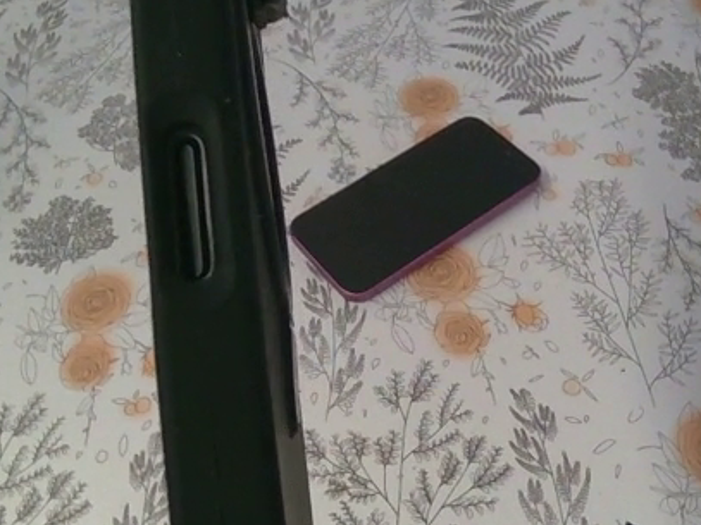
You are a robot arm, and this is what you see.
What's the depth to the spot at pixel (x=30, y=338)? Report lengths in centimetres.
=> 41.2 cm
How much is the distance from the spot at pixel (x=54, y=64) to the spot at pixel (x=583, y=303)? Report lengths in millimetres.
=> 408 mm
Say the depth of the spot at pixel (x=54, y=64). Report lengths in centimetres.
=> 55.4 cm
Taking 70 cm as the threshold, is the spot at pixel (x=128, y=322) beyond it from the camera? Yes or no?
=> no
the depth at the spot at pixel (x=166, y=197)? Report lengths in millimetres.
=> 86 mm
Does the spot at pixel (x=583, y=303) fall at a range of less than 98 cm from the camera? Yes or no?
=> yes
